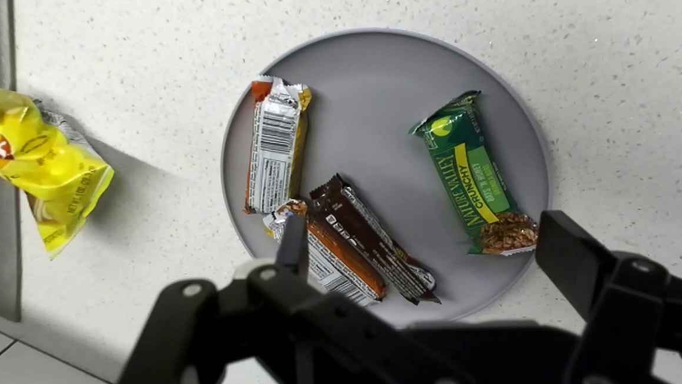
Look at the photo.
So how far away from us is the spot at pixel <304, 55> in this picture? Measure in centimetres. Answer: Estimated at 32.3 cm.
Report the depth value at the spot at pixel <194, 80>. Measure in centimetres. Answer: 35.3 cm or so.
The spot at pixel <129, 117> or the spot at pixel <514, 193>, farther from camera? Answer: It would be the spot at pixel <129, 117>.
